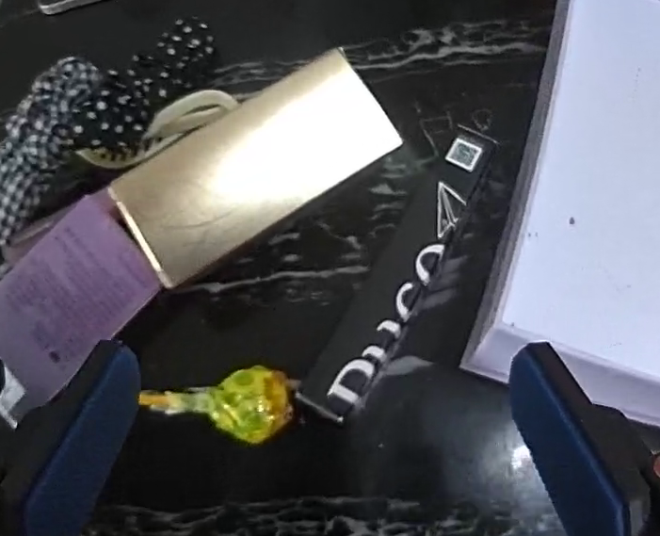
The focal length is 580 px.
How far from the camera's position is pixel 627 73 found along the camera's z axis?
23.9 cm

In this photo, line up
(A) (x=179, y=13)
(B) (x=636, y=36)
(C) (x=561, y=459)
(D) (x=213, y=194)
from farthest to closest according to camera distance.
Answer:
(A) (x=179, y=13) → (B) (x=636, y=36) → (D) (x=213, y=194) → (C) (x=561, y=459)

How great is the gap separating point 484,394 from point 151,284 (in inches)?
5.19

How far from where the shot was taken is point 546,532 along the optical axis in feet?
0.60

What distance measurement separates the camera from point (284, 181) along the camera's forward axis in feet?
0.66

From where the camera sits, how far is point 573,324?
0.21 meters

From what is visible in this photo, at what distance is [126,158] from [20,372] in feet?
0.36

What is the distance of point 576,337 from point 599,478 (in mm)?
137

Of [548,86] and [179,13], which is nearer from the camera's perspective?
[548,86]

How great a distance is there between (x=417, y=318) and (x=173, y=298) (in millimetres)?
98

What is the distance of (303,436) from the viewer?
0.21 meters

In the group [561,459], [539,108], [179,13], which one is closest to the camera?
[561,459]

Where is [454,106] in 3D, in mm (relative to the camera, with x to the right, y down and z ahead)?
(56, -71, 249)

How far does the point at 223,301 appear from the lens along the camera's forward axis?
0.23 m

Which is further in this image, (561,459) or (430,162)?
(430,162)

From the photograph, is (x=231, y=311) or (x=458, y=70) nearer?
(x=231, y=311)

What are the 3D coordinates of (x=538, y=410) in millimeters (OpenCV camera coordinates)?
(39, 27, 102)

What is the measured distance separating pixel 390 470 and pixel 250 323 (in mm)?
77

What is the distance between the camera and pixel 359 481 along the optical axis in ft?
0.66

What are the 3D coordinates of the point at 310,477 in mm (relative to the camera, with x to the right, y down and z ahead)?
(-7, 77, 202)

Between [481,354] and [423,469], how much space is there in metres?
0.05

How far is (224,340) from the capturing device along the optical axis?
22.4 cm

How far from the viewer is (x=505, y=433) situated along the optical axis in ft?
0.65
